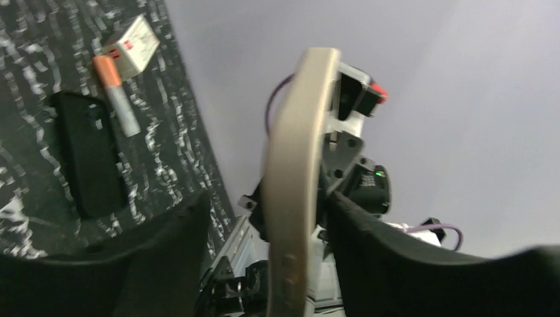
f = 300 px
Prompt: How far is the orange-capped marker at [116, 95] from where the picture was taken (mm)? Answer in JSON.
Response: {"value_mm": 412}

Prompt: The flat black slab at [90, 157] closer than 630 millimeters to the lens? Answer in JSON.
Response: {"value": true}

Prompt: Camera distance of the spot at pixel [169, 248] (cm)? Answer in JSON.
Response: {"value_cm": 9.0}

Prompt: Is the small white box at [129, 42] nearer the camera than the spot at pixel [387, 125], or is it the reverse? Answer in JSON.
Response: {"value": "small white box at [129, 42]"}

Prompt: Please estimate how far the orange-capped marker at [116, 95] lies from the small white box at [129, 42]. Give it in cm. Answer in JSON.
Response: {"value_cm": 9.0}

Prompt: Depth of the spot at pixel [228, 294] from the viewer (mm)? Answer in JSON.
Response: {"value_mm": 529}

